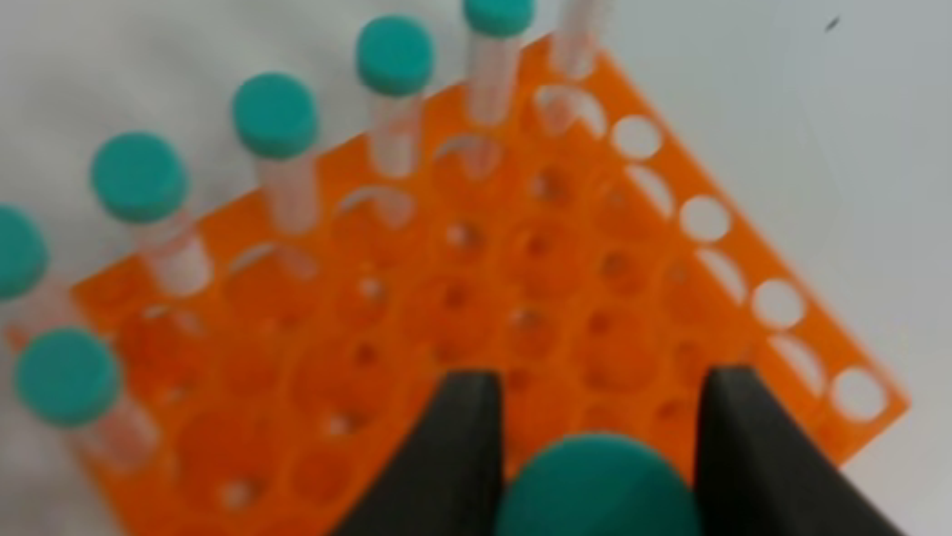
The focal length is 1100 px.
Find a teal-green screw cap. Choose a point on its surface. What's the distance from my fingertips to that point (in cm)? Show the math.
Where the fingertips would meet: pixel (603, 447), depth ≈ 12.4 cm
Teal-green screw cap: pixel (137, 171), depth ≈ 26.6 cm
Ahead = object depth - fingertip depth = 26.6 - 12.4 = 14.2 cm
Right of the fingertips ≈ -10.8 cm
Down from the fingertips ≈ -3.2 cm
Straight-line distance = √(ahead² + right² + down²) = √(14.2² + (-10.8)² + (-3.2)²) = 18.1 cm
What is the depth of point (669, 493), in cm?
9.6
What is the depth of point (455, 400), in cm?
11.5
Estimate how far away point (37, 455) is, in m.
0.288
